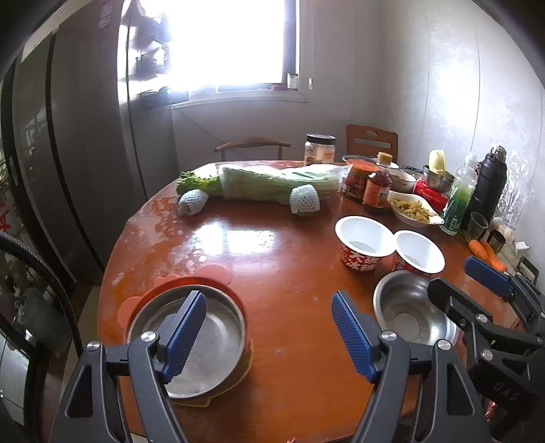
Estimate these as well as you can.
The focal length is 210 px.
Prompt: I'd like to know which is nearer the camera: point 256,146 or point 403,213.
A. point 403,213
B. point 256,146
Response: A

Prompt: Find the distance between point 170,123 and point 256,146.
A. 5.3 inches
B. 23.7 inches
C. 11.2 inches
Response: B

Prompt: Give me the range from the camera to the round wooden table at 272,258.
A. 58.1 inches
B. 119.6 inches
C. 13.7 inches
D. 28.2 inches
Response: C

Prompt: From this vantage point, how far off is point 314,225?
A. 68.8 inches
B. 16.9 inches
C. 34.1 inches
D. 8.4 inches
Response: B

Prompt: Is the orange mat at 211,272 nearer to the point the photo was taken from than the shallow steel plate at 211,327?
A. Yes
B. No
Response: B

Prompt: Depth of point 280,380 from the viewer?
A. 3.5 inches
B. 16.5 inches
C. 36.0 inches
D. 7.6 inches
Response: D

